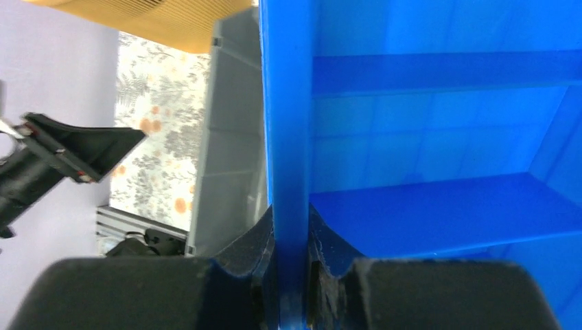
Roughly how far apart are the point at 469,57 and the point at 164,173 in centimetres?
68.9

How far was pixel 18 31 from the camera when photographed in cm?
61.9

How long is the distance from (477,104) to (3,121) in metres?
0.464

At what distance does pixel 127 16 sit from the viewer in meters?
0.441

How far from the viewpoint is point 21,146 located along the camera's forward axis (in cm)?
34.4

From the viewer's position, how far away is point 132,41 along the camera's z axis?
0.746 meters

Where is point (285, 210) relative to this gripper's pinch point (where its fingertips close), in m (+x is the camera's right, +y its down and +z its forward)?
(-0.002, -0.006, -0.063)

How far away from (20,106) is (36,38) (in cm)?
15.4

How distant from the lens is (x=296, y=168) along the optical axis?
0.081 m

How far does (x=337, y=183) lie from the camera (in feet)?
0.701

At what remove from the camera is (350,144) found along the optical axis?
200 millimetres

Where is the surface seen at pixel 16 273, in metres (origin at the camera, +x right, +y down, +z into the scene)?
(-0.646, 0.243, 0.683)

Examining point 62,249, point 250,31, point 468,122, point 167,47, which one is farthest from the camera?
point 62,249

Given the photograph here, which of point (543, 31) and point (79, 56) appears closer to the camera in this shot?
point (543, 31)

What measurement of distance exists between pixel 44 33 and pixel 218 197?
58.4 centimetres

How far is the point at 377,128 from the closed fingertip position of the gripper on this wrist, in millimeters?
87

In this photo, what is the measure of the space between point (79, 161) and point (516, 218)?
1.402 feet

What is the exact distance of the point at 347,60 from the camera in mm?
164

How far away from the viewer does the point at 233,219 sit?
1.787 ft

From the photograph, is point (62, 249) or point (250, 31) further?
point (62, 249)

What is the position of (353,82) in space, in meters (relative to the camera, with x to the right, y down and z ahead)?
(0.028, -0.041, 0.141)

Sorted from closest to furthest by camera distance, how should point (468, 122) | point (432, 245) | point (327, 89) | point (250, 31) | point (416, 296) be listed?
1. point (416, 296)
2. point (327, 89)
3. point (432, 245)
4. point (468, 122)
5. point (250, 31)

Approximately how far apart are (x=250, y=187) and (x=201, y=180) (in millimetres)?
136

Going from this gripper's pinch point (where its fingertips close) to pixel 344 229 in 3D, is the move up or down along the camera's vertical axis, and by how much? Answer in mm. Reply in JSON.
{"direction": "down", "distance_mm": 20}

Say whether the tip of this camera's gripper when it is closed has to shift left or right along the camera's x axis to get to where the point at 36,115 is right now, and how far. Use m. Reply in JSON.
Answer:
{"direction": "left", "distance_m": 0.281}

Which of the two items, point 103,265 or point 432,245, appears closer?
point 103,265

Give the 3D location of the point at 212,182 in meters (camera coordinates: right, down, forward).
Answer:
(-0.129, 0.022, 0.472)
